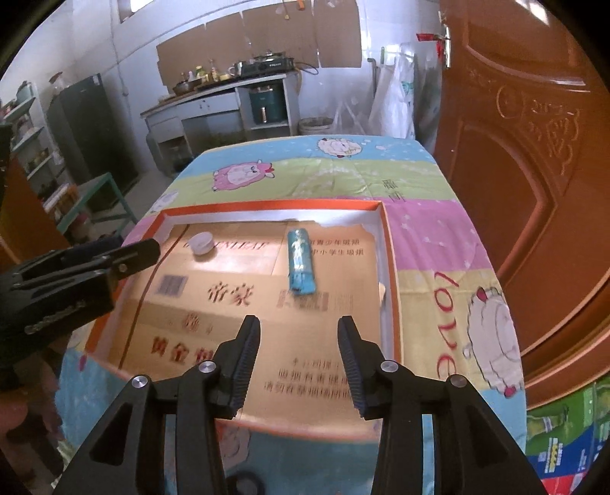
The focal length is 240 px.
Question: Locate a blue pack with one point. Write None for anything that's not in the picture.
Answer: 300,264

